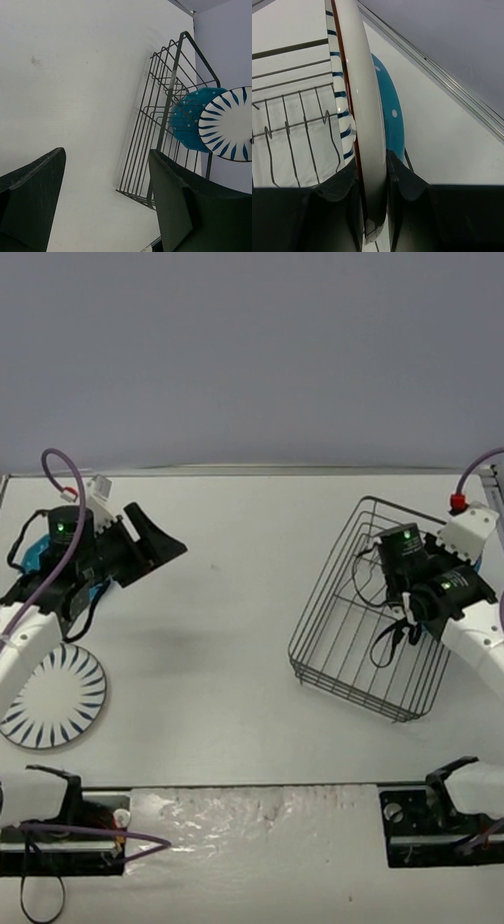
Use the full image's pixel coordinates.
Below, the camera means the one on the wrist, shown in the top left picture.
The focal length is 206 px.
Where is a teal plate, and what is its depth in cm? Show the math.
Location: (188, 121)
Opposite edges: (186, 147), (202, 88)
Apparent size = √((202 - 186)² + (147 - 88)²) = 61 px
Real size ≈ 16.9 cm
Distance = focal length × real size / apparent size = 206 × 16.9 / 61 = 57.1 cm
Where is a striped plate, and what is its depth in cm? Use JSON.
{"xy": [240, 123], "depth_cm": 44.3}
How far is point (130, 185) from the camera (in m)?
0.489
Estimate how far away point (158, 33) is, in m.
0.587
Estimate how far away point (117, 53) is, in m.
0.467
